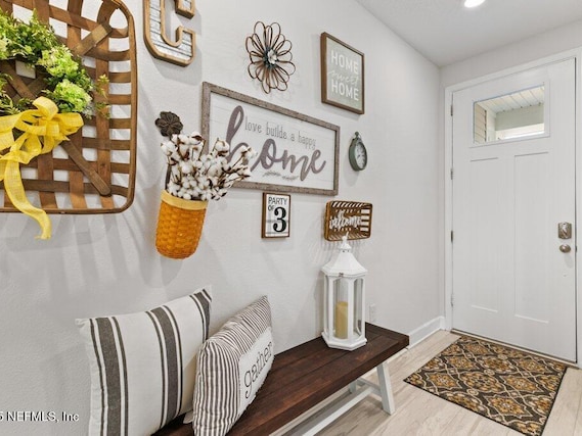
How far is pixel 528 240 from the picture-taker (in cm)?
263

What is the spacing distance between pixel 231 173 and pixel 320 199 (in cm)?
89

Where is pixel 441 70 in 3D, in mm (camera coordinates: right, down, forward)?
(1516, -1486, 3121)

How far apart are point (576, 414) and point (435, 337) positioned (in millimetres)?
1142

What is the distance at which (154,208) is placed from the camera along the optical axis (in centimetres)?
122

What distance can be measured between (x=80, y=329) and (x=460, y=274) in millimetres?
3110

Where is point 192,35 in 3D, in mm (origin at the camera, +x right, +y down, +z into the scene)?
(-407, -758, 1283)

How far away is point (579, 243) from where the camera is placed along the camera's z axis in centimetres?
239

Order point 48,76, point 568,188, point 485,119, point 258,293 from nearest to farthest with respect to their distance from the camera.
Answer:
point 48,76, point 258,293, point 568,188, point 485,119

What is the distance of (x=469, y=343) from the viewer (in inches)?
109

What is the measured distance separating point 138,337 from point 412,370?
2.08 meters

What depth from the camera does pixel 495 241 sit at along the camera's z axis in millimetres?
2798

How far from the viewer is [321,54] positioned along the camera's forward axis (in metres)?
1.86

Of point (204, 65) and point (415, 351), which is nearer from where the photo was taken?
point (204, 65)

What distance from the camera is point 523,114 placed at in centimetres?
270

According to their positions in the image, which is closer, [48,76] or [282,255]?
[48,76]

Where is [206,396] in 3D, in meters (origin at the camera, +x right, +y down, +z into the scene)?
(-0.27, 0.57, 0.99)

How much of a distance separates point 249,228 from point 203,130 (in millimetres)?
498

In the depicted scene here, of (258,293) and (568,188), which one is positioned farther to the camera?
(568,188)

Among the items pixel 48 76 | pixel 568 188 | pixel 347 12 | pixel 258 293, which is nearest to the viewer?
pixel 48 76

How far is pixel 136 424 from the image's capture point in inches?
37.1

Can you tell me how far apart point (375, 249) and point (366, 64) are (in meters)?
1.35

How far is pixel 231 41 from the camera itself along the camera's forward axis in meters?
1.45
